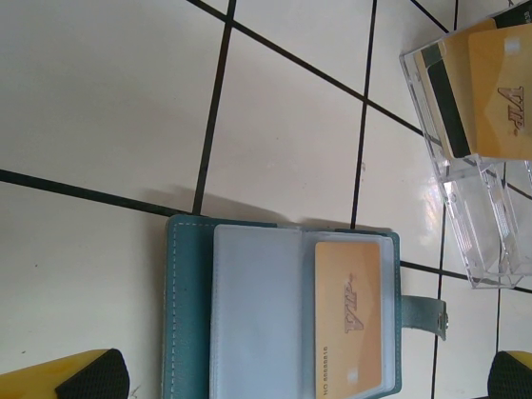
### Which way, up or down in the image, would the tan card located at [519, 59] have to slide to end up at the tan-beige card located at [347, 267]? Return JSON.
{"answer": "down"}

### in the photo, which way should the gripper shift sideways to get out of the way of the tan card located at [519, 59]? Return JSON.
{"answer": "left"}

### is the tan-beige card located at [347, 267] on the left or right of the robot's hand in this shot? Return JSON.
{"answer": "right"}

